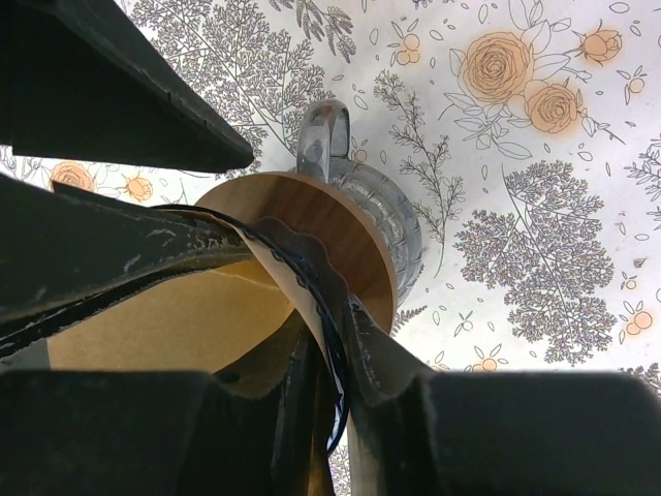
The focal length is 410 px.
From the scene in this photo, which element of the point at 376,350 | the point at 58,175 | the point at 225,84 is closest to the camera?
the point at 376,350

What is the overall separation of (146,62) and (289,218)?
0.255ft

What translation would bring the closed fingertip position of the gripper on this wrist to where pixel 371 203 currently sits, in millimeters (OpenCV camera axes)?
(24, -49, 95)

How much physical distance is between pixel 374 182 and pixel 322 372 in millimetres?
167

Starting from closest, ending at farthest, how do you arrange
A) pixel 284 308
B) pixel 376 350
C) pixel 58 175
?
pixel 376 350
pixel 284 308
pixel 58 175

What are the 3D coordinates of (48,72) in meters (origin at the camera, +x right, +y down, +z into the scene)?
(-0.052, -0.033, 0.073)

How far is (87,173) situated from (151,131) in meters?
0.24

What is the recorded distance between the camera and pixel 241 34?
0.26 meters

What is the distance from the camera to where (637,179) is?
0.23m

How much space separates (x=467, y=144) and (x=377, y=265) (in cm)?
13.6

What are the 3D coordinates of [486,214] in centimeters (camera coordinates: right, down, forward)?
(9.5, -2.4, 25.2)

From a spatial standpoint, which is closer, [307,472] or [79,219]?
[79,219]

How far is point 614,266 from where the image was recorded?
24.5 cm

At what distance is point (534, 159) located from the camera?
0.24 meters

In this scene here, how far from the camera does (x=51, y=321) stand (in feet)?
0.31

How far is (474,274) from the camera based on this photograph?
0.856ft

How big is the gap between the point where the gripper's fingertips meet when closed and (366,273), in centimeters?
1.8

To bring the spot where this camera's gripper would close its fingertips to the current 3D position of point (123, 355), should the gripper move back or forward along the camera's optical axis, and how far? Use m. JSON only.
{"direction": "back", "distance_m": 0.024}

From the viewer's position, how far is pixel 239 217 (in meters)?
0.16

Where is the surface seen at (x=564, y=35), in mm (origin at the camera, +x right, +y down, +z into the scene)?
(129, -122, 225)

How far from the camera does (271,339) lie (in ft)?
0.33

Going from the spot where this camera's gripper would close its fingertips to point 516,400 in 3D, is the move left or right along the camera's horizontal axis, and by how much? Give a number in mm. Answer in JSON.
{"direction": "right", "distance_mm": 16}

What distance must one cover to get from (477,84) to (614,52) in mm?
73

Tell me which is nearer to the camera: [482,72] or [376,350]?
[376,350]

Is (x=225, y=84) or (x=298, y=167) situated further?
(x=225, y=84)

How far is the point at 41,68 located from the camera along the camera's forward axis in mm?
72

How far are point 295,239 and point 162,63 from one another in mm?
77
